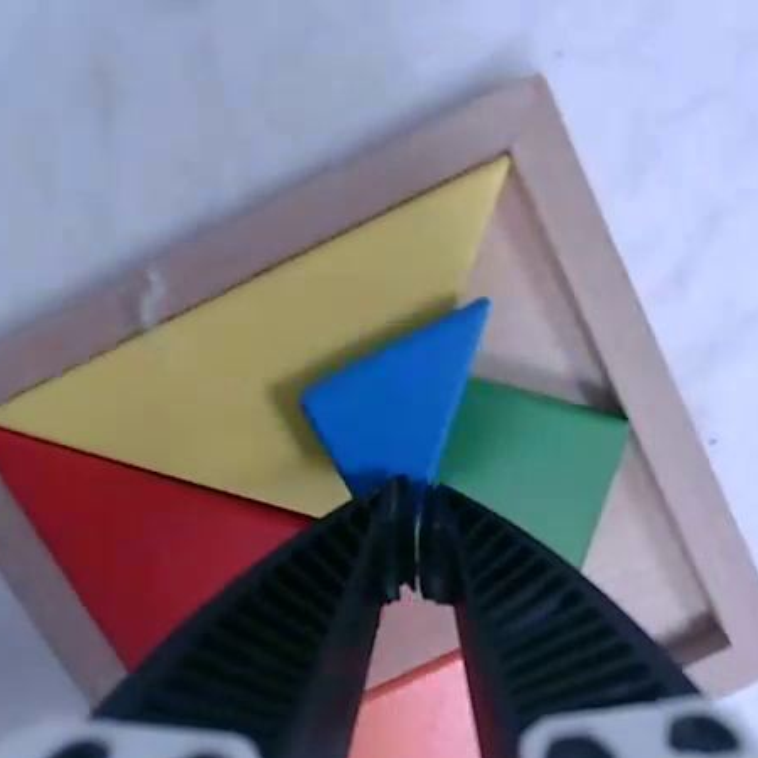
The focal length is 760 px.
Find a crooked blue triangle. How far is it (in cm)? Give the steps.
Location: (398, 396)
Opposite edges: (390, 343), (442, 452)
Size in pixels = √((442 - 390)² + (452 - 343)²) = 121 px
Physical size ≈ 2.0 cm
Distance = focal length × physical size / size in pixels = 760 × 2.0 / 121 = 12.6 cm
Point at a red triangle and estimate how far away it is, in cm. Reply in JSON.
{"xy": [138, 539], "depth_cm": 13.1}
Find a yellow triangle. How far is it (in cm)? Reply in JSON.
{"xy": [256, 388], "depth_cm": 12.8}
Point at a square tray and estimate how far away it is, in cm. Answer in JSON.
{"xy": [642, 361], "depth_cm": 13.4}
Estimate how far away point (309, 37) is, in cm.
12.6
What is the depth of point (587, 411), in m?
0.134
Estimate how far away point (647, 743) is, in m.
0.075
